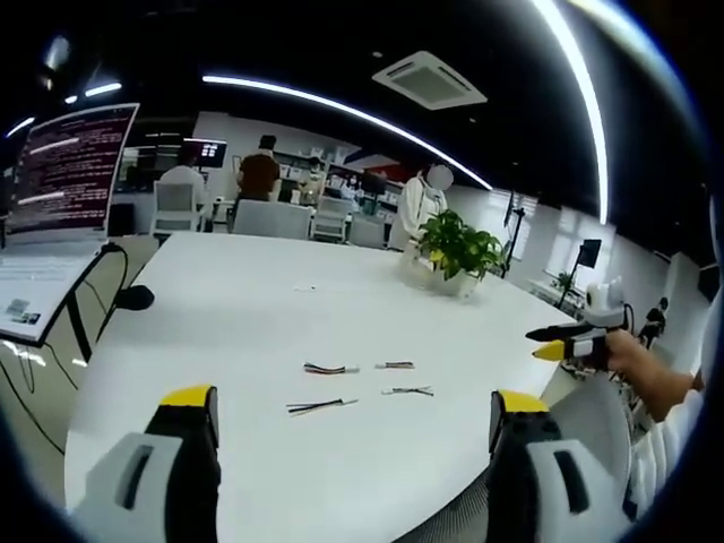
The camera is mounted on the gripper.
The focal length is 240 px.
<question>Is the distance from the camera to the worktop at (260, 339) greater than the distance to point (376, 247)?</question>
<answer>Nope</answer>
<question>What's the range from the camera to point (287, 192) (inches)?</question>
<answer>Approximately 201.1 in</answer>
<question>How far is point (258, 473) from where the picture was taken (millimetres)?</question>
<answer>Approximately 170 mm</answer>
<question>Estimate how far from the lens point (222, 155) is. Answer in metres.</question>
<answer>Approximately 2.521 m</answer>
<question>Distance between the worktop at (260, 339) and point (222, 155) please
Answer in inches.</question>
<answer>Approximately 127.6 in</answer>
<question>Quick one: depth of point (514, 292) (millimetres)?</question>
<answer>Approximately 1405 mm</answer>
